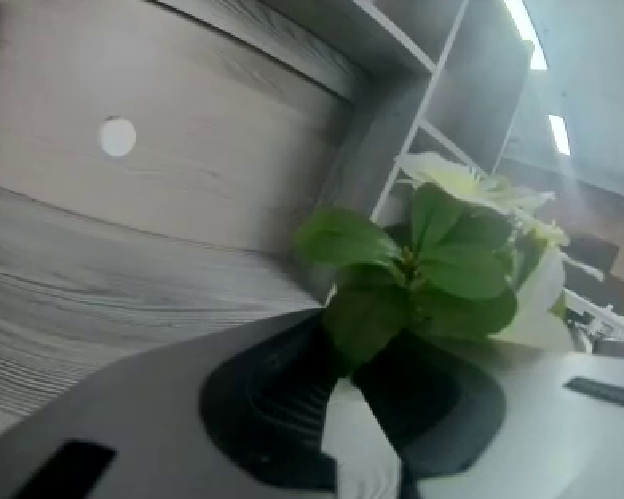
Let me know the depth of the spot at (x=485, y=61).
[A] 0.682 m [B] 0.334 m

[B] 0.334 m

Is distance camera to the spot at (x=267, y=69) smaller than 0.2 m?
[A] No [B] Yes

[A] No

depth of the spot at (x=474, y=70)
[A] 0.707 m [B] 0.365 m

[B] 0.365 m

